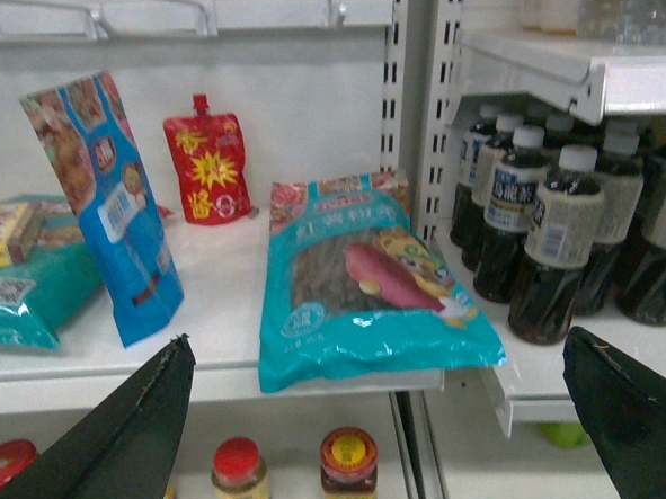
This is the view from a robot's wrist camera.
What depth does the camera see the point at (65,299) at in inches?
~16.9 inches.
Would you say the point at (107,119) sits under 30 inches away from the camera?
Yep.
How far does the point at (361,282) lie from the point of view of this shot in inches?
~16.6 inches.
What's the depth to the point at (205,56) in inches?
~23.1 inches.
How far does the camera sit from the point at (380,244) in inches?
~18.9 inches.
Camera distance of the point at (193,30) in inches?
~21.6 inches.
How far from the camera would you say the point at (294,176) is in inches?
~26.5 inches.
